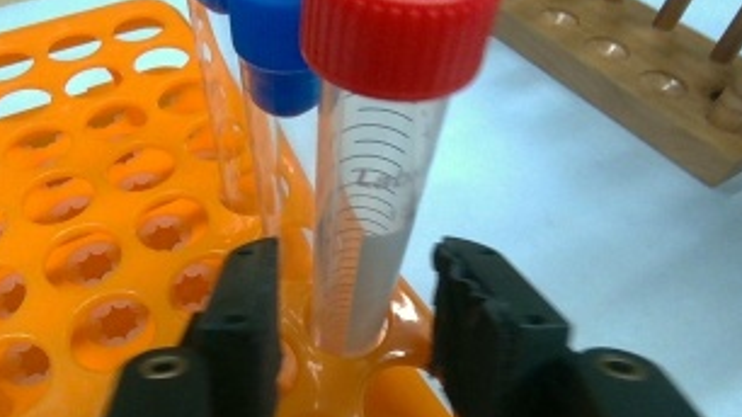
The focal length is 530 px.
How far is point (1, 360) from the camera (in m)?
0.111
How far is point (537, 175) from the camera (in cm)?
21.1
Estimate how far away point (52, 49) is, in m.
0.178
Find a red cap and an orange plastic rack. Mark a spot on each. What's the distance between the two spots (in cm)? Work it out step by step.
Red cap: pixel (398, 27), depth ≈ 5.1 cm
Orange plastic rack: pixel (20, 231), depth ≈ 12.8 cm
Offset in the image plane ≈ 8.1 cm
Depth offset = 12.8 − 5.1 = 7.7 cm
Straight-line distance = √(offset in the image plane² + depth offset²) = √(8.1² + 7.7²) = 11.2 cm
